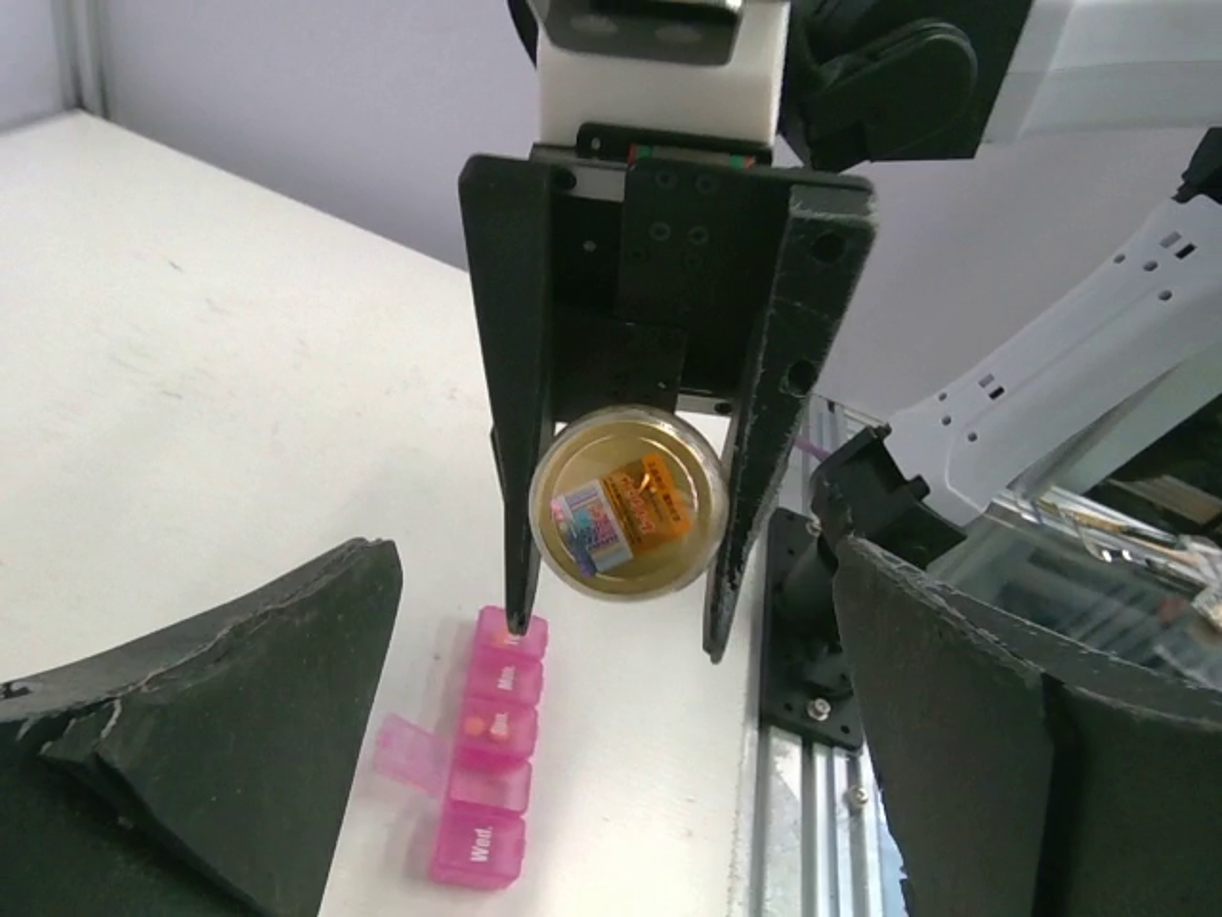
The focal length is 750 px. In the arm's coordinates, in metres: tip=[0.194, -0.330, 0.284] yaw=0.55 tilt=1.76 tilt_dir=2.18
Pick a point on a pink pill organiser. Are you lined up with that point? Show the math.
Pink pill organiser: pixel (478, 772)
Where the gripper would land if lowered vertically: (603, 576)
Offset right in the picture ≈ 0.008 m, ignoring height (the point only appears left of the landing spot because of the viewpoint)
Offset up in the picture ≈ 0.081 m, ignoring height (the point only appears below the landing spot because of the viewpoint)
Picture right, in the arm's axes = (cos(yaw), sin(yaw)) = (cos(0.55), sin(0.55)) = (0.853, 0.523)
Picture up, in the arm's axes = (-sin(yaw), cos(yaw)) = (-0.523, 0.853)
Move = offset right × picture right + offset up × picture up = 0.008 × (0.853, 0.523) + 0.081 × (-0.523, 0.853) = (-0.036, 0.073) m
New position = tip + move = (0.194, -0.330) + (-0.036, 0.073) = (0.158, -0.257) m
Length of the move = √((-0.036)² + 0.073²) = 0.081 m
Lined up (within 0.02 m)? 0.081 ≥ 0.02, so no
